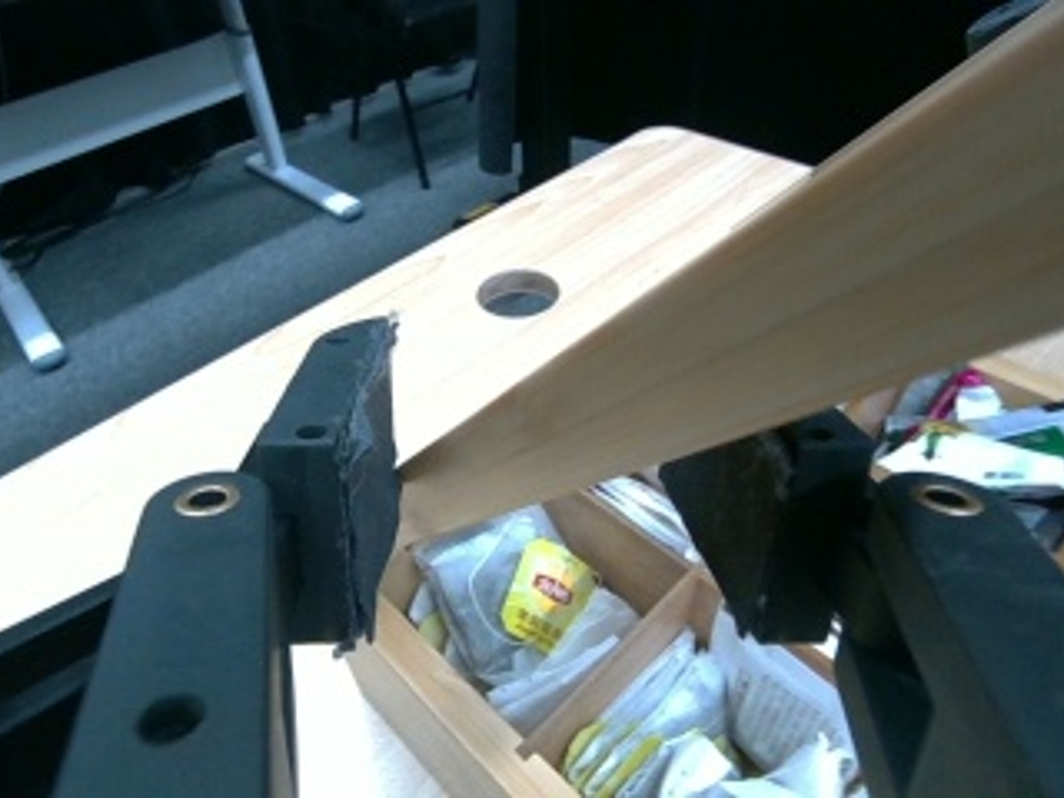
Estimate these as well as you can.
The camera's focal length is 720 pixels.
The real width of the yellow-labelled sachet at pixel (553, 583) is roughly 0.9 inches.
The distance from the camera to the yellow-labelled sachet at pixel (553, 583) is 9.0 inches.
